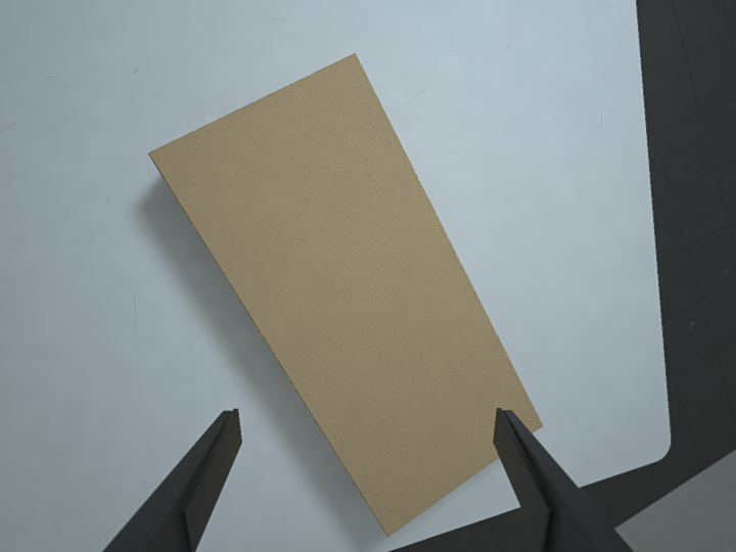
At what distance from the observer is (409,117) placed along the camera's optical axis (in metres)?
0.266

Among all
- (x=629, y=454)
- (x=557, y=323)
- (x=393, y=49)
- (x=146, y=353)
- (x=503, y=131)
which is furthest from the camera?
(x=629, y=454)

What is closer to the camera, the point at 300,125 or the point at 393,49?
the point at 300,125

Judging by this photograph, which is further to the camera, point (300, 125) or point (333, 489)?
point (333, 489)

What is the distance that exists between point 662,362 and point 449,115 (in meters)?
0.267

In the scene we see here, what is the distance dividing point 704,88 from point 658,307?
7.04 inches

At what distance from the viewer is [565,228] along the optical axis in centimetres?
29.9

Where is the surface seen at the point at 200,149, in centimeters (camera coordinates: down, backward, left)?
(-6.5, -20.6, 8.6)

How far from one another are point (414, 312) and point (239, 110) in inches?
5.79

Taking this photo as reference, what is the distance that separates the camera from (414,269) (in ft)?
0.775

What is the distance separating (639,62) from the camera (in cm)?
30.3

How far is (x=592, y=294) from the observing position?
12.15 inches

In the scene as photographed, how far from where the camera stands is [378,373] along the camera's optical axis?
0.774 ft

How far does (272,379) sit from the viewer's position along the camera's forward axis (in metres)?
0.258

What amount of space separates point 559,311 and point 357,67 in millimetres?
224

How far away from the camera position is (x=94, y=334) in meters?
0.234

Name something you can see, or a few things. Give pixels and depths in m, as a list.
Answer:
- box (352, 284): 0.228 m

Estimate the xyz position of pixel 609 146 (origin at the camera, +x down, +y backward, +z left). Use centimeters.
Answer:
(-9.8, -30.3, -18.4)
